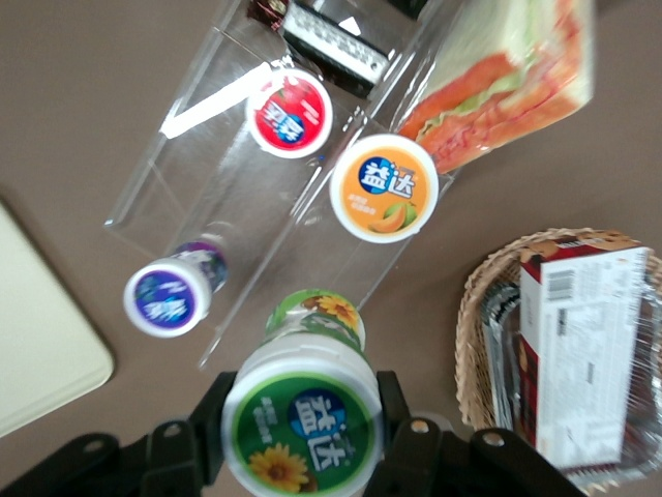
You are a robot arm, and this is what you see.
Operator: Where in the image can you see any tray?
Robot: (41, 342)
